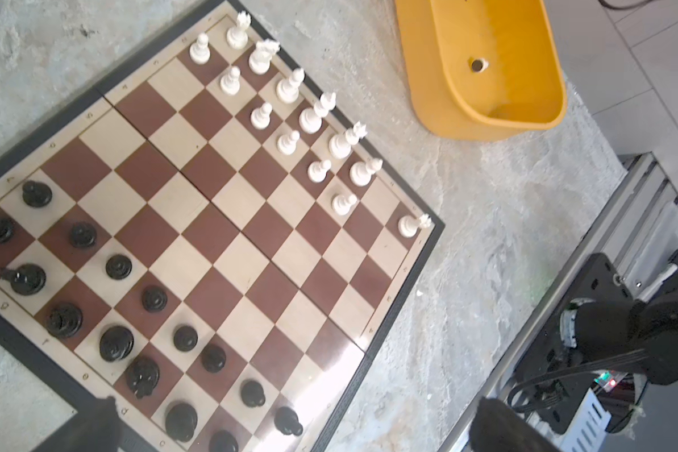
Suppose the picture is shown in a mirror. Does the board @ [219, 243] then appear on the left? No
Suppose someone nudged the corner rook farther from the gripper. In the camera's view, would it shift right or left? Right
